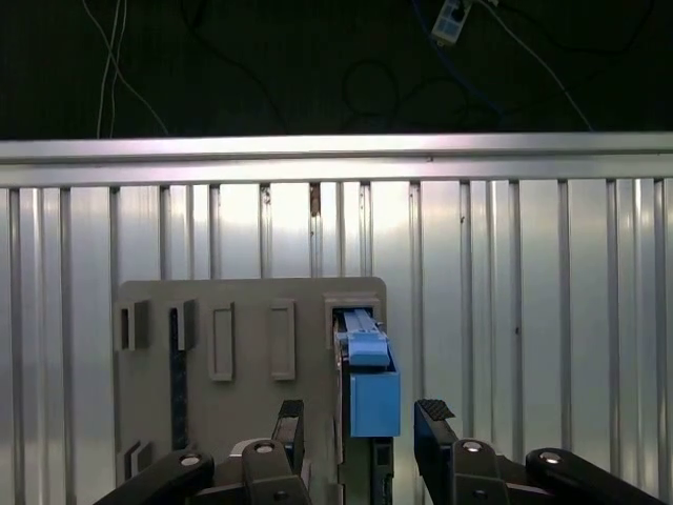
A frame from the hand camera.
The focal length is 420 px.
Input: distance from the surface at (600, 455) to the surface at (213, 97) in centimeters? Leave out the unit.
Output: 112.0
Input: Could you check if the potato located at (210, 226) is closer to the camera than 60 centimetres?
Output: not visible
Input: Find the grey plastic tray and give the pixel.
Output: (247, 305)
